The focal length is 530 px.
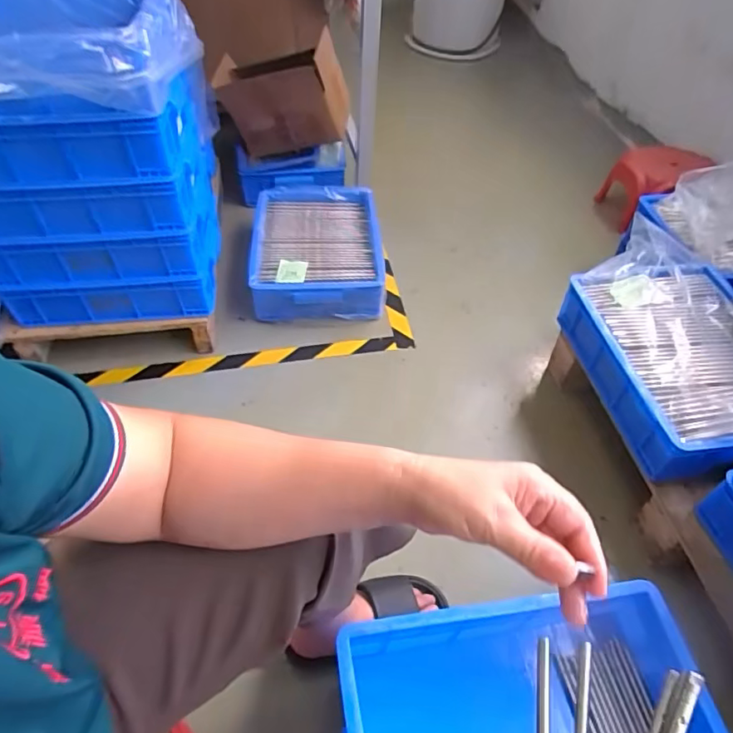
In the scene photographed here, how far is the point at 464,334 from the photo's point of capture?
1.29 meters

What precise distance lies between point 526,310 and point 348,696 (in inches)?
38.87

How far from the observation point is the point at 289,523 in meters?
0.39

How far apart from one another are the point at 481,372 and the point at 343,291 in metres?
0.37

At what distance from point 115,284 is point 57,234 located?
0.14 m

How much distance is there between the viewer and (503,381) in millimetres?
1224

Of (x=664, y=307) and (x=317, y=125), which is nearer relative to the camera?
(x=664, y=307)

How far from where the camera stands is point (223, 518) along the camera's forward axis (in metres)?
0.40

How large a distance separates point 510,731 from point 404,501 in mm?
490

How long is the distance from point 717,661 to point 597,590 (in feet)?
2.19

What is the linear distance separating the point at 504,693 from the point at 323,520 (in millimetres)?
473

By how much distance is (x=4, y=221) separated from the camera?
94.6 centimetres

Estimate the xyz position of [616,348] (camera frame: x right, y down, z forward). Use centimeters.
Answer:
(44.2, -3.0, 94.1)

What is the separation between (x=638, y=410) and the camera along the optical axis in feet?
2.92

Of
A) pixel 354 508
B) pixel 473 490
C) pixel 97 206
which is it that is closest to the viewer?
pixel 473 490

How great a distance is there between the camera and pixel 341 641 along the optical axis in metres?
0.60

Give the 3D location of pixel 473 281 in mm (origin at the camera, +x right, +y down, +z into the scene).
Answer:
(281, -221, 1406)

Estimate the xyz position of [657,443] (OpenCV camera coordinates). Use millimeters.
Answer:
(471, 126, 854)

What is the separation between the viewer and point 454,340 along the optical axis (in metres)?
1.28

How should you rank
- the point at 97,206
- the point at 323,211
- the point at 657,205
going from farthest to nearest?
the point at 323,211, the point at 657,205, the point at 97,206

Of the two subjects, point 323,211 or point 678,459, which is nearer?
point 678,459

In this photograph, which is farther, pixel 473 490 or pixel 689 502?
pixel 689 502

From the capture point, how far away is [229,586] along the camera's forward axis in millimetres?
407
